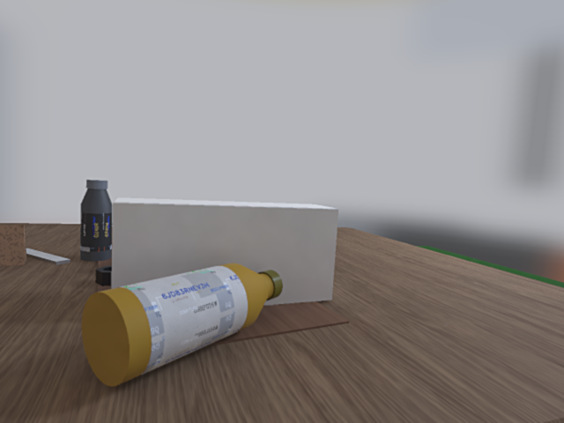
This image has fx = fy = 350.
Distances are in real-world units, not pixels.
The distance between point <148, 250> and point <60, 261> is 0.268 m.
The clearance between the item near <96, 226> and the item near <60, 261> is 0.015 m.
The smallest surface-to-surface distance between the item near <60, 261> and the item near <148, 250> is 0.190 m.
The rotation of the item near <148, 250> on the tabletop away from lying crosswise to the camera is 22 deg.
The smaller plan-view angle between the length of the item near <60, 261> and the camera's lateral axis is 28 deg.
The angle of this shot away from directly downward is 85 deg.
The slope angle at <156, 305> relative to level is 44 deg.
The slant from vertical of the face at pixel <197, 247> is 0 deg.
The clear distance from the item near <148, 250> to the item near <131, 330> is 0.005 m.
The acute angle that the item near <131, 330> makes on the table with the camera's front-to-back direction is 36 deg.
